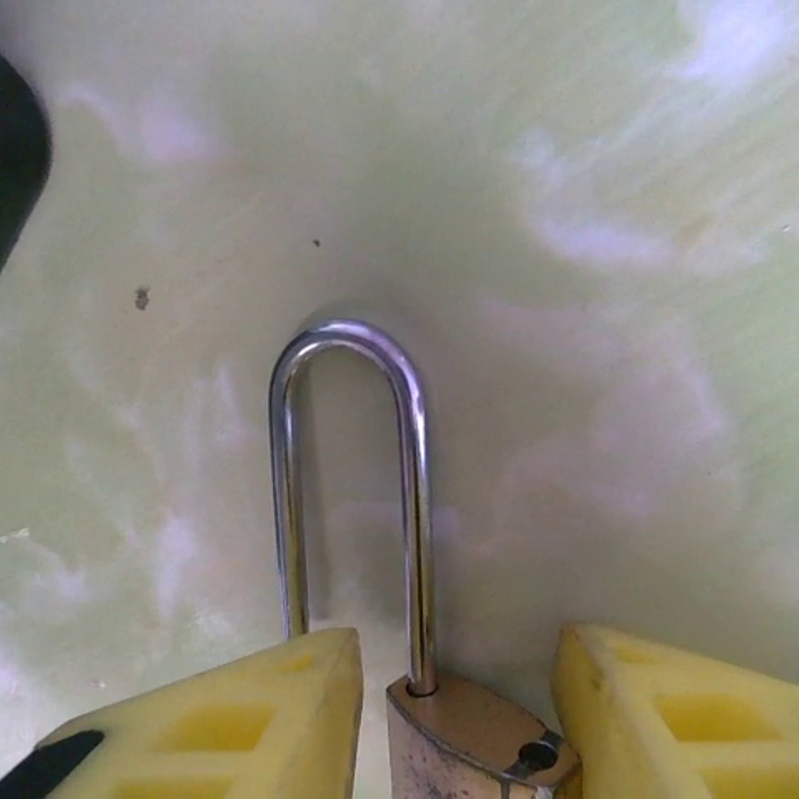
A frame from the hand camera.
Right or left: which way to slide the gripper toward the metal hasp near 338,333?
Left.

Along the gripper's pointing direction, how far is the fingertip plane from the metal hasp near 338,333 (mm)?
14 mm.

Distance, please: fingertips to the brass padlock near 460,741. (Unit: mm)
12 mm.

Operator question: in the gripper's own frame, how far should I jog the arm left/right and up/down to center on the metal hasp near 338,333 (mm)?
Left 17 mm; up 44 mm.

